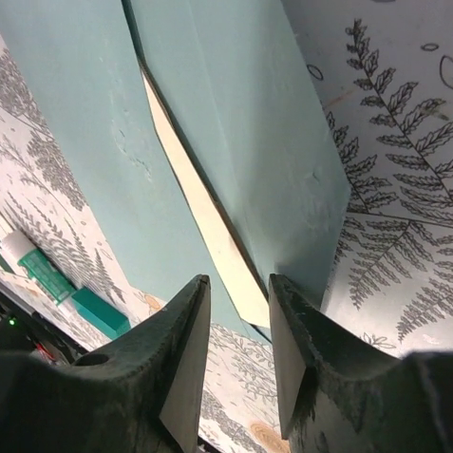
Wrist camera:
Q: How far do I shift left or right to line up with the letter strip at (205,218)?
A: 1.4 cm to the left
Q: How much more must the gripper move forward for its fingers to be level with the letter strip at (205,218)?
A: Roughly 3.0 cm
